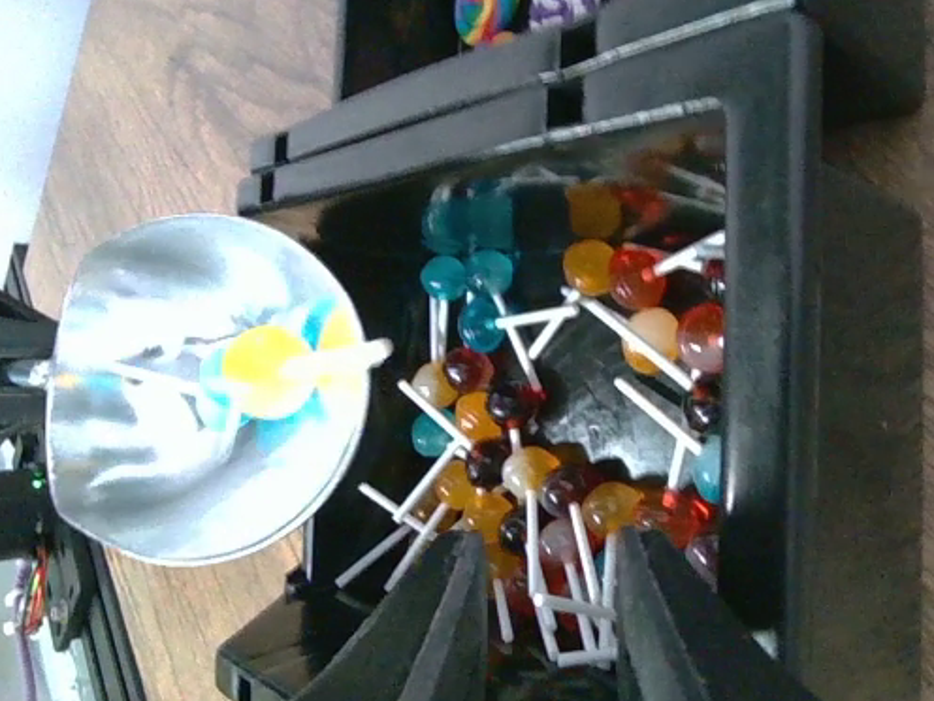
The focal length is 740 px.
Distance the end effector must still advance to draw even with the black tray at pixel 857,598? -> 6 mm
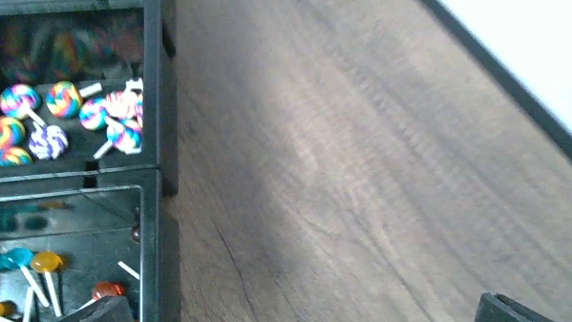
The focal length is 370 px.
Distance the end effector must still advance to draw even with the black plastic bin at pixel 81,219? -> 125 mm
